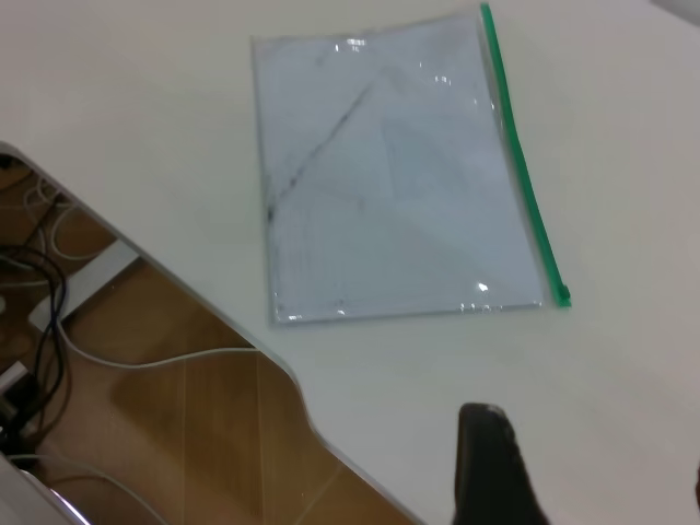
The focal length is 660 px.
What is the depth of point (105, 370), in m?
1.402
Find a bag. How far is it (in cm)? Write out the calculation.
Location: (405, 176)
Edges: (263, 180), (507, 159)
Apparent size = √((507 - 263)² + (180 - 159)²) = 245 px
True size ≈ 21.9 cm
Depth = focal length · true size / apparent size = 660 · 21.9 / 245 = 59.0 cm
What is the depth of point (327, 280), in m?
0.529
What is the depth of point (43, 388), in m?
1.377
